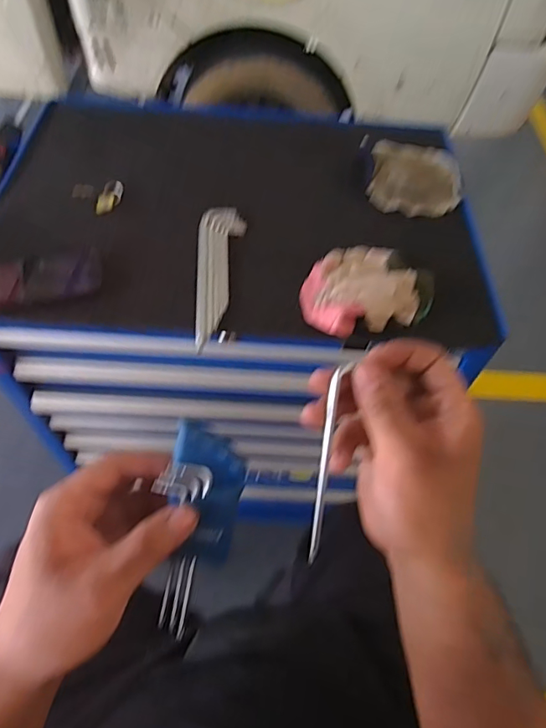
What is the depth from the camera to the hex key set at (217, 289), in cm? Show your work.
Edges: (233, 208), (198, 353)
Actual size parallel to the image plane ≈ 18.9 cm
Size in the image = sqrt((233 - 198)^2 + (353 - 208)^2) = 149 px
Focal length ≈ 490 px
Depth = focal length * actual size / size in the image = 490 * 18.9 / 149 = 62.2 cm
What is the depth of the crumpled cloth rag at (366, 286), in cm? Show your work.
Edges: (299, 295), (418, 296)
Actual size parallel to the image plane ≈ 14.7 cm
Size in the image = sqrt((418 - 299)^2 + (296 - 295)^2) = 119 px
Depth = focal length * actual size / size in the image = 490 * 14.7 / 119 = 60.5 cm
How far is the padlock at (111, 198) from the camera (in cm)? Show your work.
Edges: (120, 181), (97, 215)
Actual size parallel to the image plane ≈ 5.7 cm
Size in the image = sqrt((120 - 97)^2 + (215 - 181)^2) = 41 px
Depth = focal length * actual size / size in the image = 490 * 5.7 / 41 = 68.1 cm
